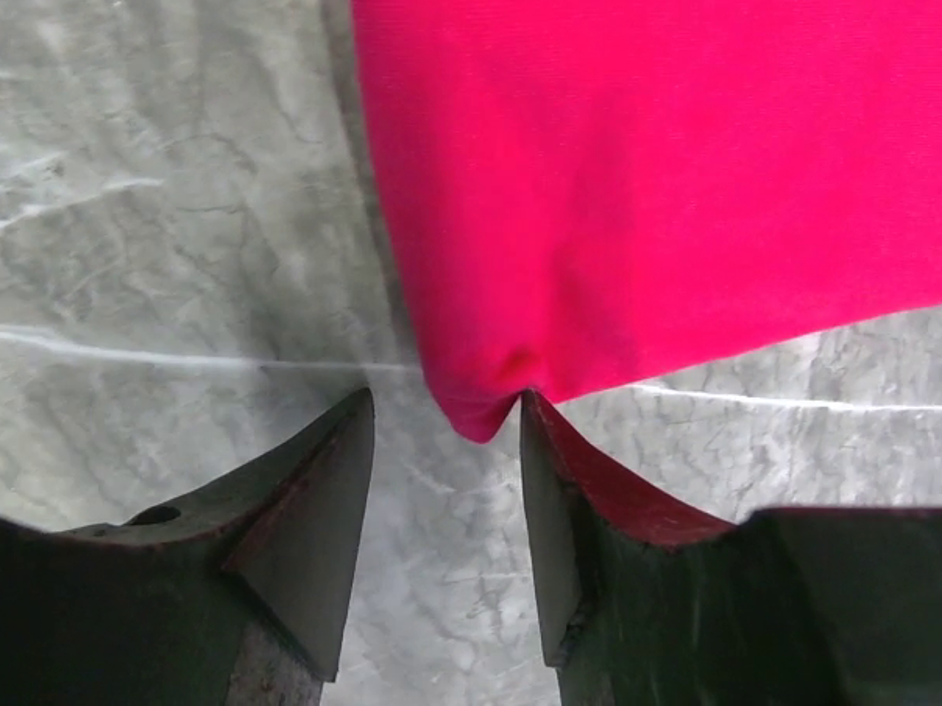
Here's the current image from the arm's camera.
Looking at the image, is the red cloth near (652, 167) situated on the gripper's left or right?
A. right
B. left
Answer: A. right
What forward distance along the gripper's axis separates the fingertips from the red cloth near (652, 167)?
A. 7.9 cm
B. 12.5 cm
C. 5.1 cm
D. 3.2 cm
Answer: D. 3.2 cm
